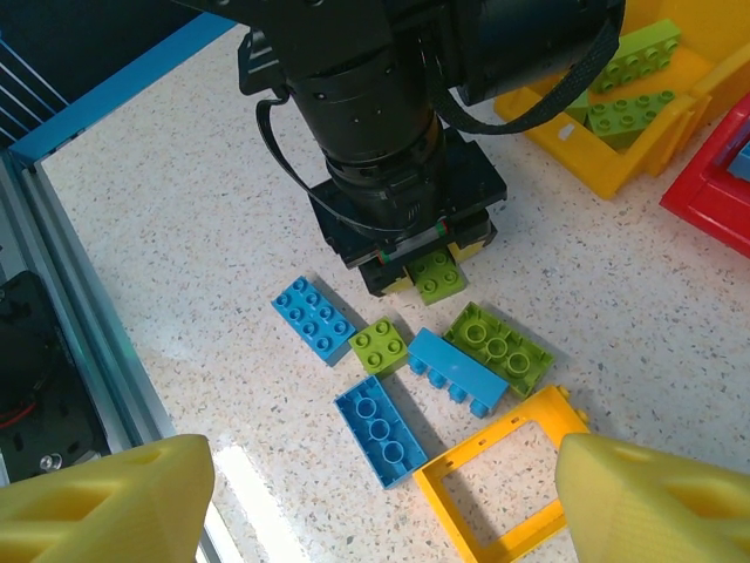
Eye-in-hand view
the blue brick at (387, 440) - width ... 1.2 in.
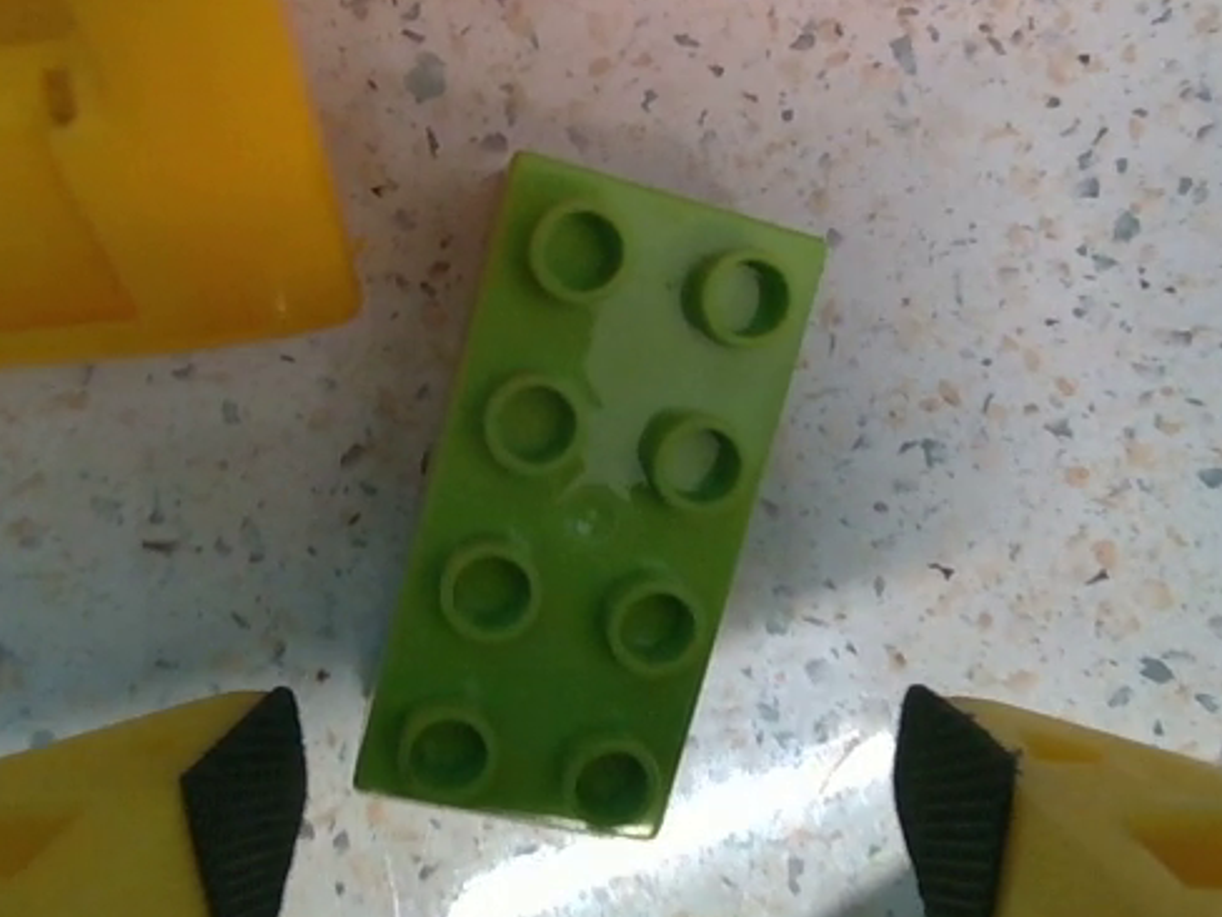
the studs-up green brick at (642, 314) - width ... 1.2 in.
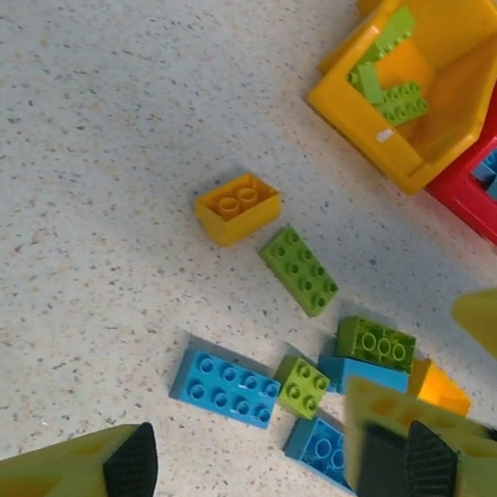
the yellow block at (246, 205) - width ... 1.4 in.
